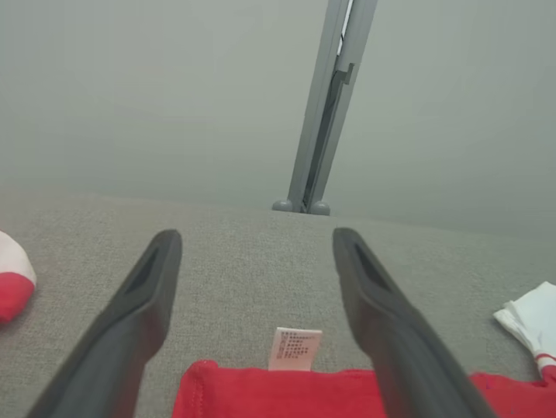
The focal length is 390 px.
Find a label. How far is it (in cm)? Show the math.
Location: (295, 348)
Endpoints: (272, 348), (317, 351)
Apparent size = sqrt((317 - 272)^2 + (351 - 348)^2) = 45 px
True size ≈ 2.7 cm
Depth = focal length * true size / apparent size = 390 * 2.7 / 45 = 23.4 cm
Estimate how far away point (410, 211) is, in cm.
77.1
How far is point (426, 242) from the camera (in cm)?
42.3
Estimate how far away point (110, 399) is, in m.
0.062
